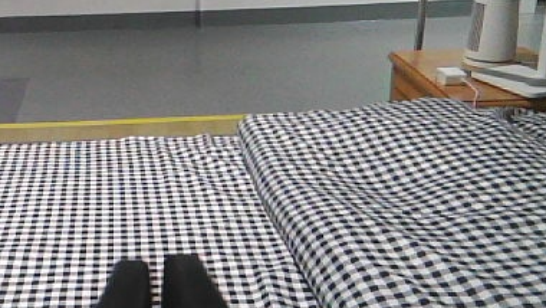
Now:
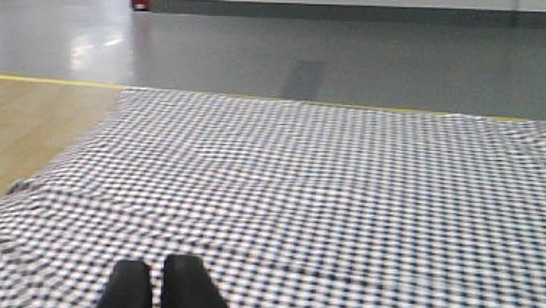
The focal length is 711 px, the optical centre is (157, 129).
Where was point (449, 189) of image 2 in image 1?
[117, 232]
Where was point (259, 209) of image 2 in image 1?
out of view
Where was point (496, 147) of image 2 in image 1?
[166, 171]
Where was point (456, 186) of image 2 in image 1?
[125, 227]
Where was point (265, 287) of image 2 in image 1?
out of view
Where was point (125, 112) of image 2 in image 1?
out of view
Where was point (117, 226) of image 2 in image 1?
out of view
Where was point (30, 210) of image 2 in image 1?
out of view
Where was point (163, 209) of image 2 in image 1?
out of view
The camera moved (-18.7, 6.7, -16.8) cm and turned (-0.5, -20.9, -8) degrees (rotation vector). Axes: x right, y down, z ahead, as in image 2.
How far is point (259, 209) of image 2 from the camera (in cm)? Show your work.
Same point in image 1: out of view, so can't triangulate
Estimated depth: about 118.6 cm
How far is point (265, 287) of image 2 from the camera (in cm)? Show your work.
Same point in image 1: out of view, so can't triangulate
Estimated depth: about 97.1 cm
